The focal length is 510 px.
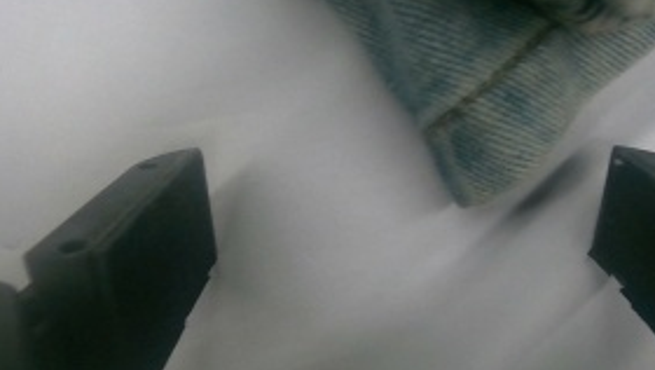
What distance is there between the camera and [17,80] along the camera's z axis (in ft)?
0.351

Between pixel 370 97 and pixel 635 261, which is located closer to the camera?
pixel 635 261

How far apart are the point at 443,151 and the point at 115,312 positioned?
0.057 m

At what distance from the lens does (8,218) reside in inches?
4.19

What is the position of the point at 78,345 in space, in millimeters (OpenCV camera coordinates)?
(-32, 21, 67)

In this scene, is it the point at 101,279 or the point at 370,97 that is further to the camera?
the point at 370,97

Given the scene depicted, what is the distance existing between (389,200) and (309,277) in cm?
2.2

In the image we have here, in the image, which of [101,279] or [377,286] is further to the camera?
[377,286]

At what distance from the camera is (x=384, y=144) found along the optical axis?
0.099 m

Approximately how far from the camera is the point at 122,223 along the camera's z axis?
0.230 ft

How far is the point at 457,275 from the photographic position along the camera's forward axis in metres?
0.097

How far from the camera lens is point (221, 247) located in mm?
102

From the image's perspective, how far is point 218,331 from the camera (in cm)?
10.1

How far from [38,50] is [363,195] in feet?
0.229

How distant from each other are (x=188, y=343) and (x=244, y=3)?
0.067 m

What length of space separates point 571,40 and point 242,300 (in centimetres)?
7.8

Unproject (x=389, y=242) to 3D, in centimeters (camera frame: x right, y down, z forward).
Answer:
(1.2, 1.1, 9.9)

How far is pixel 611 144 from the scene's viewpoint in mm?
96

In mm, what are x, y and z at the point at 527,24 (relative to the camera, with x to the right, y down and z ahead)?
(34, -27, 84)

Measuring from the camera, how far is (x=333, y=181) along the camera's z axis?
0.100m
